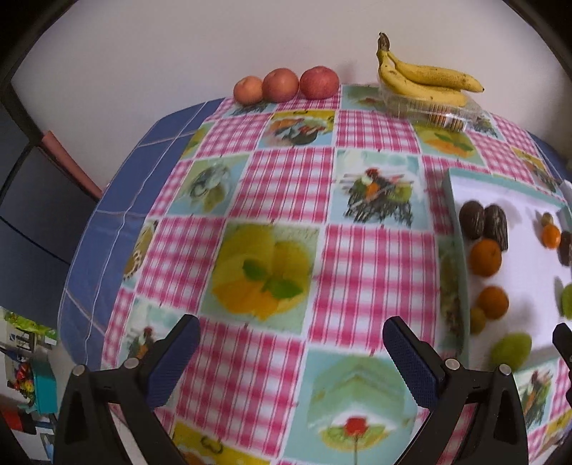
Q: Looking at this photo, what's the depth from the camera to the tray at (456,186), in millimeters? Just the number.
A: 212
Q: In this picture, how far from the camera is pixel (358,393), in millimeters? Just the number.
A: 157
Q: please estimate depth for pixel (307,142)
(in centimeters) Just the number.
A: 29.4
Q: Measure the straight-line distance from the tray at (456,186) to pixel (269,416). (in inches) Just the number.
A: 13.1
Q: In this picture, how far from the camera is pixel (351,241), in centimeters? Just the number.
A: 22.1
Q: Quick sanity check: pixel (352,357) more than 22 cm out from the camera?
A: no
